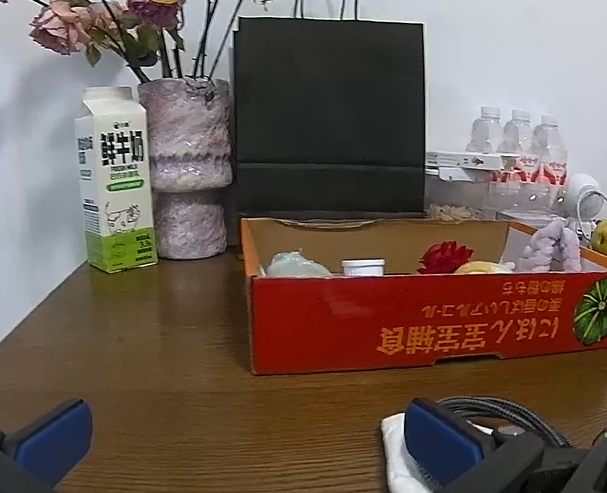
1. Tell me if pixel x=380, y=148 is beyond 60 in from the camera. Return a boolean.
false
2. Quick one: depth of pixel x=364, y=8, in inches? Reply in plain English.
Along the camera's viewing axis, pixel x=364, y=8 is 28.1 in out.
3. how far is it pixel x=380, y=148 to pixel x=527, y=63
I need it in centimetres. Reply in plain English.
The straight-line distance between pixel x=380, y=148 and pixel x=527, y=63 is 37.3 cm.
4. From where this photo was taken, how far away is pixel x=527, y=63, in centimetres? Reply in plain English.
The estimated depth of pixel x=527, y=63 from the camera is 76.2 cm.
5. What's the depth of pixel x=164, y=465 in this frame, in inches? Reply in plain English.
The estimated depth of pixel x=164, y=465 from the camera is 9.0 in.
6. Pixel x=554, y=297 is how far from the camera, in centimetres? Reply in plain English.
The distance between the lens and pixel x=554, y=297 is 34.6 cm.
